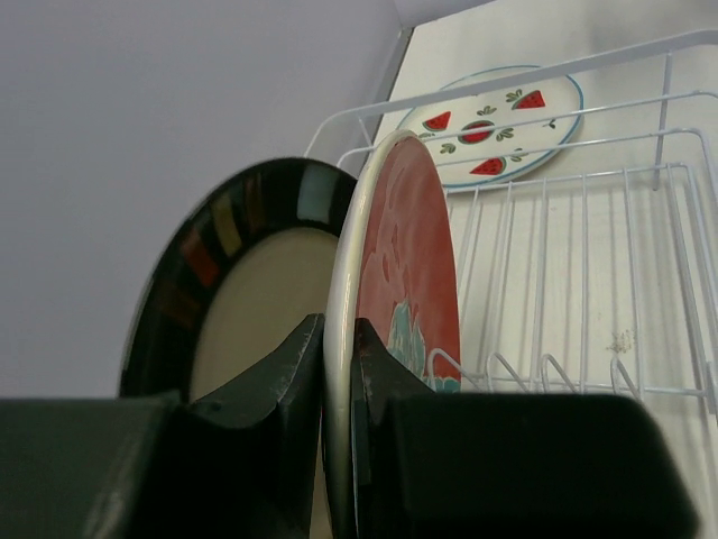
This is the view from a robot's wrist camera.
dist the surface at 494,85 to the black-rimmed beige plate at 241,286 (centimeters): 26.8
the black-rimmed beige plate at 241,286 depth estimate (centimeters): 18.6
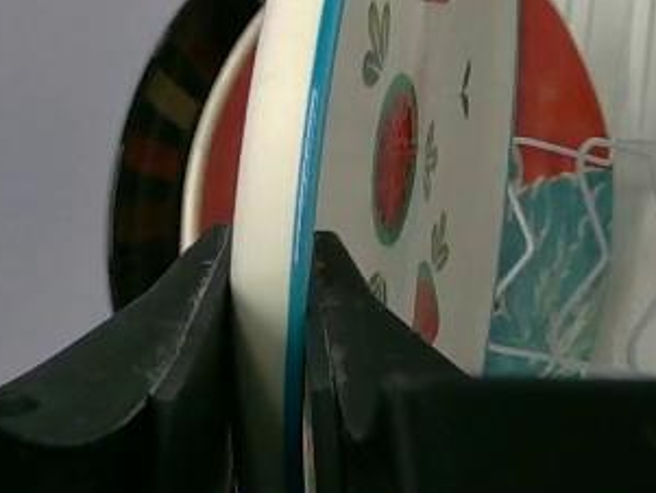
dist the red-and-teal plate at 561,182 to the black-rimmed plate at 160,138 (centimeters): 17.5
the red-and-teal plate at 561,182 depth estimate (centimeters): 35.1
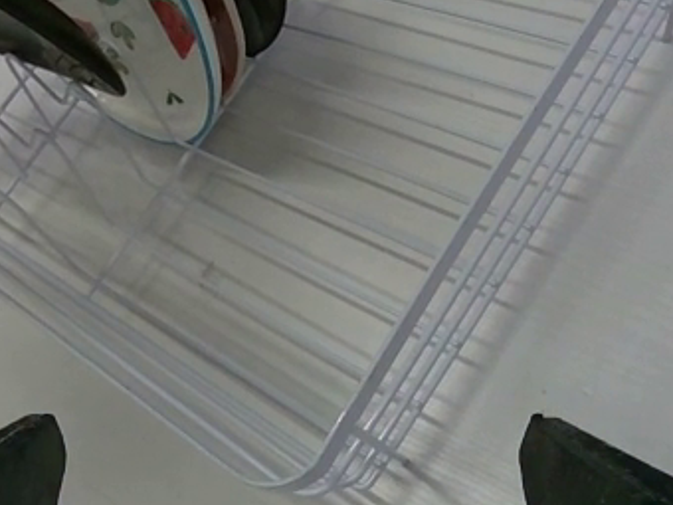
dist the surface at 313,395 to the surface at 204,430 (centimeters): 5.9
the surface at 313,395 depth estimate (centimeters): 36.3
